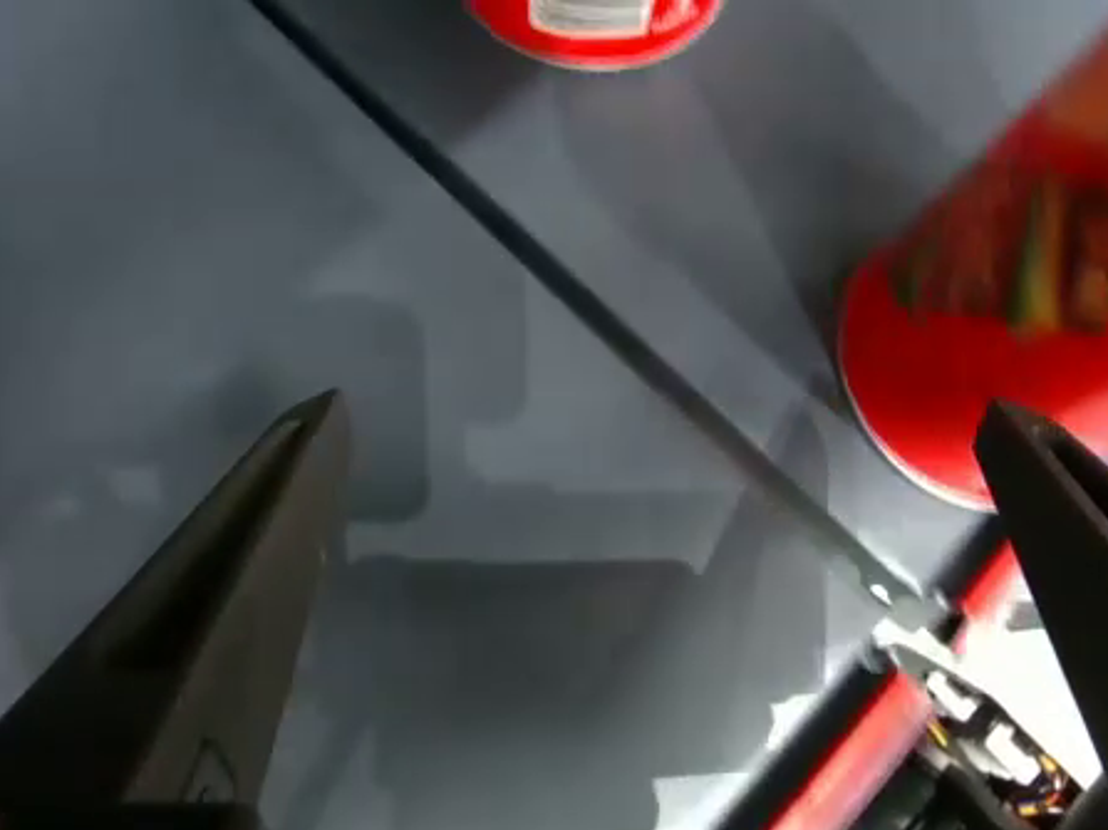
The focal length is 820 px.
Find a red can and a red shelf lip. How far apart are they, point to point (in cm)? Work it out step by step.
Red can: pixel (601, 45), depth ~ 17.4 cm
Red shelf lip: pixel (866, 756), depth ~ 15.8 cm
Offset in the image plane ~ 15.5 cm
Depth offset = 17.4 - 15.8 = 1.6 cm
Distance = sqrt(offset in the image plane**2 + depth offset**2) = sqrt(15.5**2 + 1.6**2) = 15.6 cm
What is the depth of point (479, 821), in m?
0.146
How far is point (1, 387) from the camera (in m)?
0.152
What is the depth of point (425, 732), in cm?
14.8
